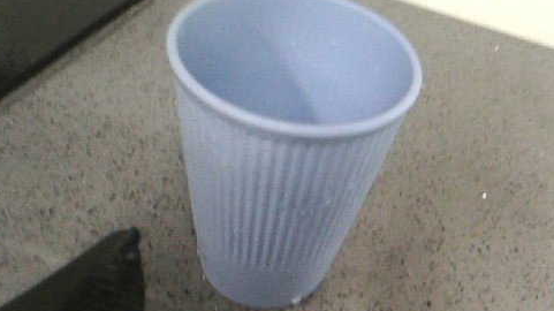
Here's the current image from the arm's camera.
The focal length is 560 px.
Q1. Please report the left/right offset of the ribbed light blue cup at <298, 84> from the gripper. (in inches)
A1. left: 0.9 inches

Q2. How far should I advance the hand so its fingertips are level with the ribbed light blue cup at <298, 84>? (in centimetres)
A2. 12.4 centimetres

